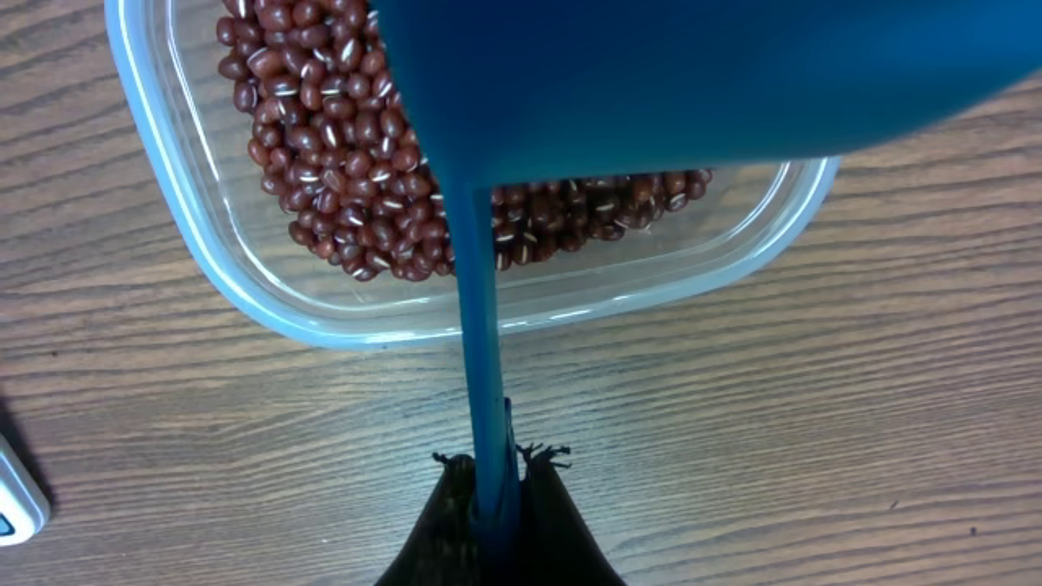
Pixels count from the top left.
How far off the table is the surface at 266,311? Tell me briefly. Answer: It's 7.4 cm up.
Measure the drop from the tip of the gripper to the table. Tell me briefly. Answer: The drop is 11.9 cm.
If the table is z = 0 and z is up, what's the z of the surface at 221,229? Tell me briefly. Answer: It's 7.0 cm up.
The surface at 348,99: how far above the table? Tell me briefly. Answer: It's 5.8 cm up.
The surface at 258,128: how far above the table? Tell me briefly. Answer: It's 5.3 cm up.
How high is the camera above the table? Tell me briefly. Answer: The camera is at 19.8 cm.
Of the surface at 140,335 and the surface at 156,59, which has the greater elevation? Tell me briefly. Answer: The surface at 156,59 is higher.
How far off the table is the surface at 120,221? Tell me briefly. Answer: Its height is 0.0 cm.
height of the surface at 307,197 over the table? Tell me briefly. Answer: Its height is 4.9 cm.
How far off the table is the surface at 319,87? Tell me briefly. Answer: It's 5.9 cm up.
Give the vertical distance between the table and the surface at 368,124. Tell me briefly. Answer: Its height is 5.9 cm.
